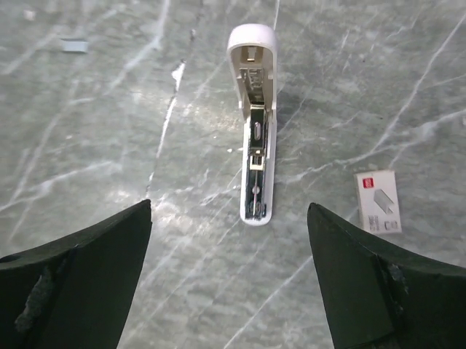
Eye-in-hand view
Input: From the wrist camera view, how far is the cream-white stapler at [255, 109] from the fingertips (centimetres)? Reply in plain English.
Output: The cream-white stapler at [255, 109] lies roughly 10.4 centimetres from the fingertips.
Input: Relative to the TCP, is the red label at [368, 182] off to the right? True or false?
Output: True.
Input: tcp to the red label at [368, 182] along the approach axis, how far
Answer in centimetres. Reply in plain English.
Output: The axial distance from the jaws to the red label at [368, 182] is 6.9 centimetres.
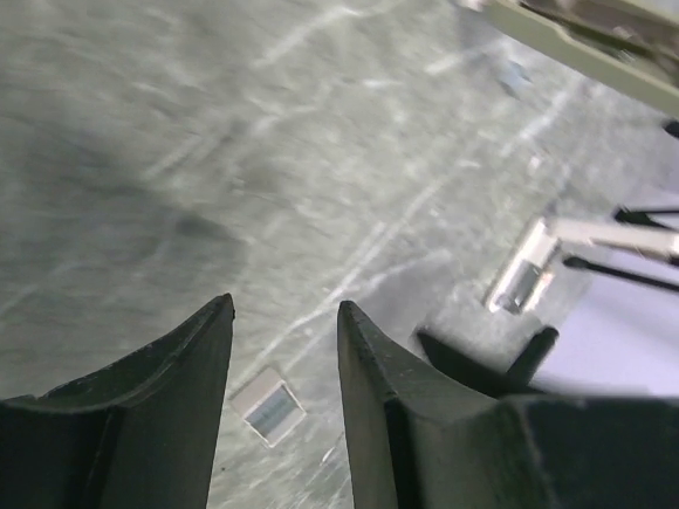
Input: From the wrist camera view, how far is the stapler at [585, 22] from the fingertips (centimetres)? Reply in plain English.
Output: The stapler at [585, 22] lies roughly 16.9 centimetres from the fingertips.
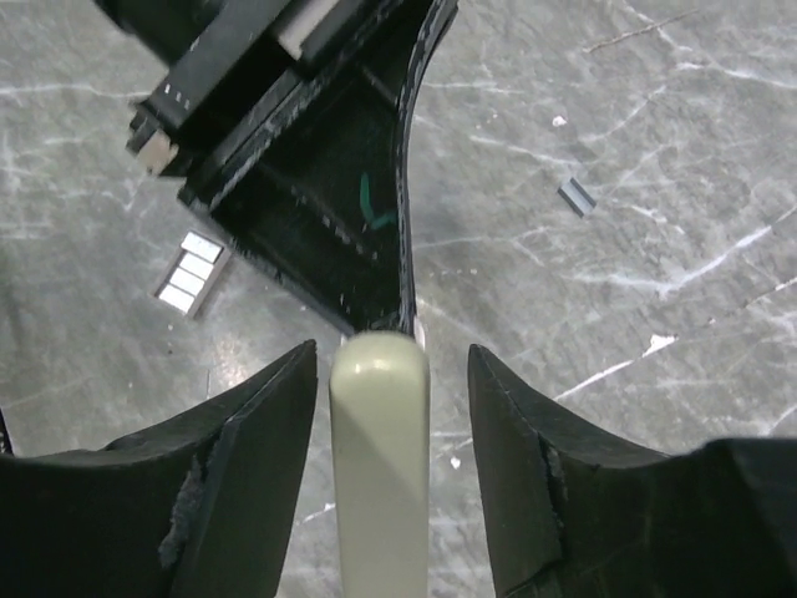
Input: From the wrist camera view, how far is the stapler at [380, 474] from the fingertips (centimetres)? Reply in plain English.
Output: The stapler at [380, 474] lies roughly 3.4 centimetres from the fingertips.
